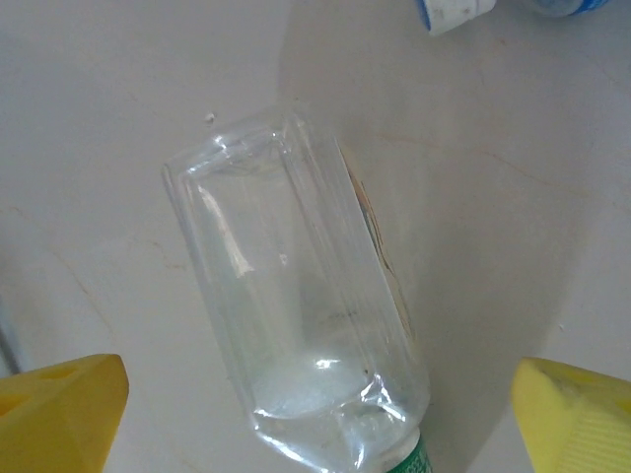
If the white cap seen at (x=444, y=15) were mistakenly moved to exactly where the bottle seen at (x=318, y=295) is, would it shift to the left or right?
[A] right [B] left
B
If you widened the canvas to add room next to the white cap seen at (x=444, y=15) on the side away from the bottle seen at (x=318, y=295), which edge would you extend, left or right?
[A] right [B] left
A
